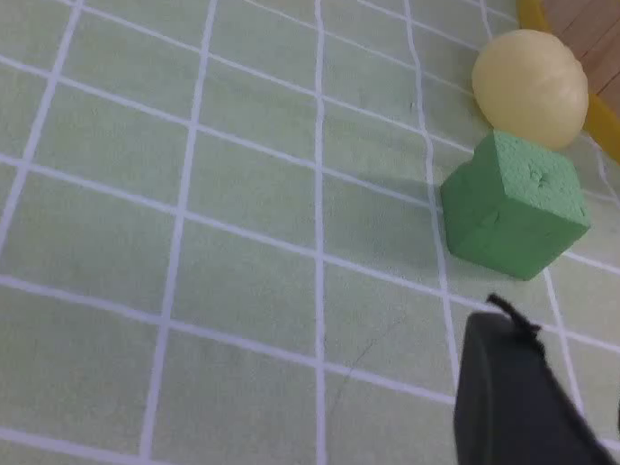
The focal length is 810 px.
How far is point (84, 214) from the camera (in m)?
0.234
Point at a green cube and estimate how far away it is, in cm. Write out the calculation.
Location: (510, 193)
Edges: (445, 180), (583, 233)
Apparent size = √((583 - 445)² + (233 - 180)²) = 148 px
True size ≈ 5.1 cm
Distance = focal length · true size / apparent size = 810 · 5.1 / 148 = 27.9 cm
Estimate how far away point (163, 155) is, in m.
0.261
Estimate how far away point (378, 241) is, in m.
0.278
